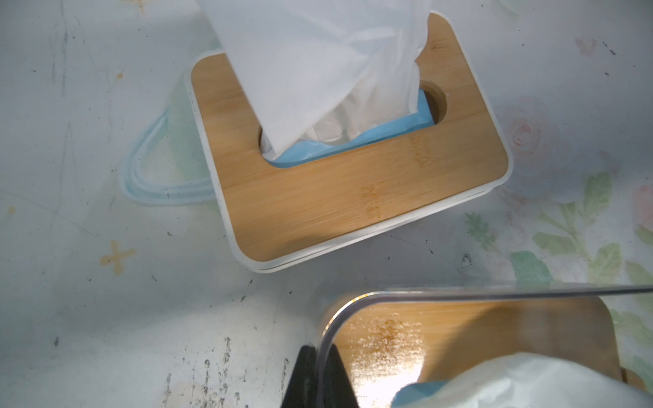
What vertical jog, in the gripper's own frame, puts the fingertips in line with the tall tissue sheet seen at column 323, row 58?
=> Up: 9.6cm.
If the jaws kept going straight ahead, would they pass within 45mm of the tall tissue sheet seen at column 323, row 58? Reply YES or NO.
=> NO.
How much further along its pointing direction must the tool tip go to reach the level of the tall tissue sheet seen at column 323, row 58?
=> ~0.9cm.
